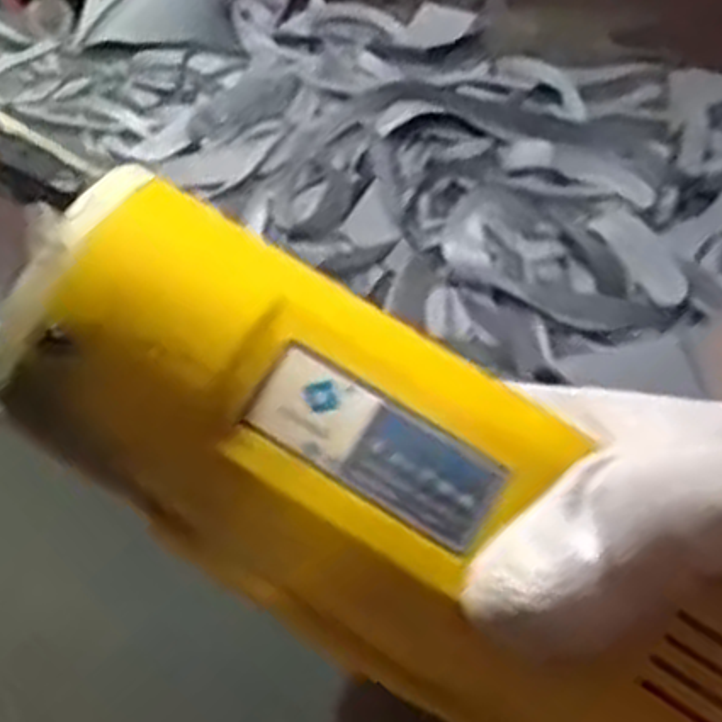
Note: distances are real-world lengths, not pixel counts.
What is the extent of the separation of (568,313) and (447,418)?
2625 millimetres

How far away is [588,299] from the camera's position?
286.7cm

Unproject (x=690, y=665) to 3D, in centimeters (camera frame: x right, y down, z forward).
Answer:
(6.0, 5.6, 25.2)

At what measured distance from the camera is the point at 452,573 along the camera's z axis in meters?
0.24

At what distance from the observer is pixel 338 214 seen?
284.6 centimetres

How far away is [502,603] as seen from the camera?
0.23 m

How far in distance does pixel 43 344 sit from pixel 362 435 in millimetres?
63

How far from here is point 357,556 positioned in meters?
0.25

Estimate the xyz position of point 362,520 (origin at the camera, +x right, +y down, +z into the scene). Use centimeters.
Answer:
(0.0, 2.9, 24.5)

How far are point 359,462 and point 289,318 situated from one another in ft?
0.10

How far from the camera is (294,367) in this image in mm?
252

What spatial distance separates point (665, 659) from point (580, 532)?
36 mm

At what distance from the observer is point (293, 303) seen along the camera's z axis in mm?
253

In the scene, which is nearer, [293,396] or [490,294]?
[293,396]

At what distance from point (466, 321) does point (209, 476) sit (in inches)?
102.58

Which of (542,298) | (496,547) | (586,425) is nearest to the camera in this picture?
(496,547)

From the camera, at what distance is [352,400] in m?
0.25

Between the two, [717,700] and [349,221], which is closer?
[717,700]

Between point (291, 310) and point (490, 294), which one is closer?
point (291, 310)

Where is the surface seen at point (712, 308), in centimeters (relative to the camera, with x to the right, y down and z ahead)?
(73.3, -11.2, 287.4)

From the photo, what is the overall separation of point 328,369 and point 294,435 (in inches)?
0.56

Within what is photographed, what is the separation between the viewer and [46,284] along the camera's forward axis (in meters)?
0.25

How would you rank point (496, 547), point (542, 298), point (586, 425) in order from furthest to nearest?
point (542, 298), point (586, 425), point (496, 547)
